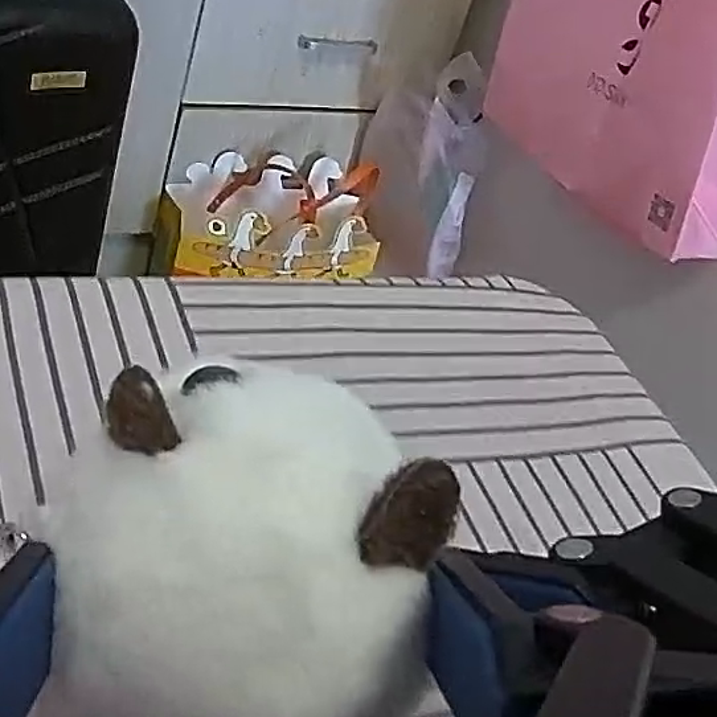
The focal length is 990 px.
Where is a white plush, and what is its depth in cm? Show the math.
Position in the image: (230, 631)
Edge pixels: (57, 578), (425, 602)
Size in pixels = sqrt((425 - 57)^2 + (602 - 578)^2) = 369 px
True size: about 5.5 cm
Depth = focal length * true size / size in pixels = 990 * 5.5 / 369 = 14.8 cm
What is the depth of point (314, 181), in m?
1.182
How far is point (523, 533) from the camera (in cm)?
24.6
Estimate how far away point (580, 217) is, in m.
0.966
